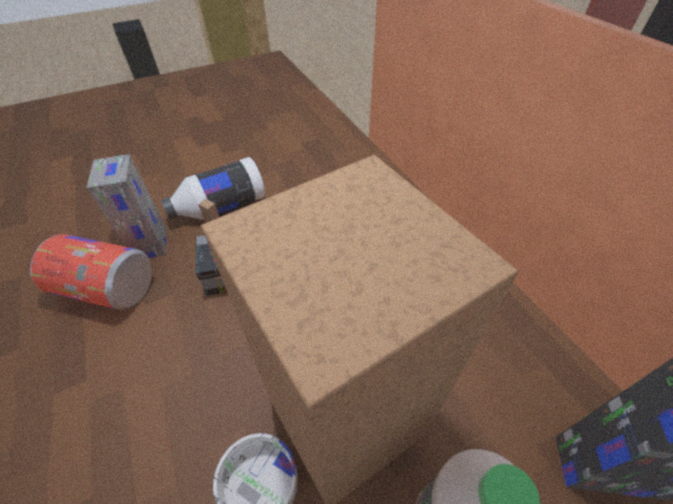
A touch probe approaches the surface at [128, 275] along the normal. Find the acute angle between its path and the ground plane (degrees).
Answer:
0
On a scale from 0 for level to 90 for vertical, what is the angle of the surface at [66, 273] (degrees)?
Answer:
43
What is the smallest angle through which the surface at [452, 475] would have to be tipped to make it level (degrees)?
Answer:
55
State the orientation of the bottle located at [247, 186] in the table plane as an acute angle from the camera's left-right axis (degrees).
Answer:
31
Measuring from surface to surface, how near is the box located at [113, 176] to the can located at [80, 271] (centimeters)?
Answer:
1.2
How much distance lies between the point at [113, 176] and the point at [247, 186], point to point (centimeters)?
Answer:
17.5
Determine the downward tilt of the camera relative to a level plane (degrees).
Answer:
49
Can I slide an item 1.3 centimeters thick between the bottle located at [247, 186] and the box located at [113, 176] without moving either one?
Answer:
no
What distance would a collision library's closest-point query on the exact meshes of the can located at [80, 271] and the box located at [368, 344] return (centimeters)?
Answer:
20.9
